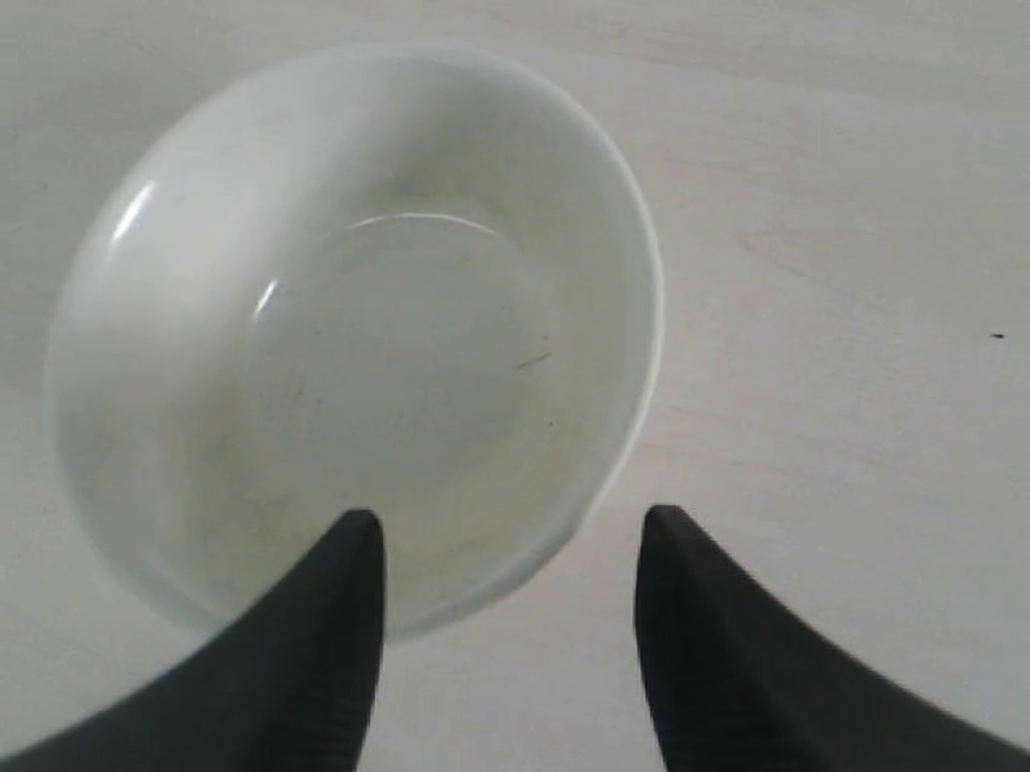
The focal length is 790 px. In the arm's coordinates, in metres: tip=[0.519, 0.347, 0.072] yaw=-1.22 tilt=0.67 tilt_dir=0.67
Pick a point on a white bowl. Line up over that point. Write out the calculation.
White bowl: at (370, 288)
Where the gripper would land: (573, 570)
Offset right in the image ≈ -0.054 m
Offset up in the image ≈ 0.073 m
Image right, in the arm's axes = (cos(yaw), sin(yaw)) = (cos(-1.22), sin(-1.22)) = (0.344, -0.939)
Image up, in the arm's axes = (-sin(yaw), cos(yaw)) = (0.939, 0.344)
Move = offset right × image right + offset up × image up = -0.054 × (0.344, -0.939) + 0.073 × (0.939, 0.344) = (0.050, 0.076) m
New position = tip + move = (0.519, 0.347) + (0.050, 0.076) = (0.569, 0.423) m
Distance to move = √(0.050² + 0.076²) = 0.091 m
Lined up before the move (within 0.02 m)? 0.091 ≥ 0.02, so no
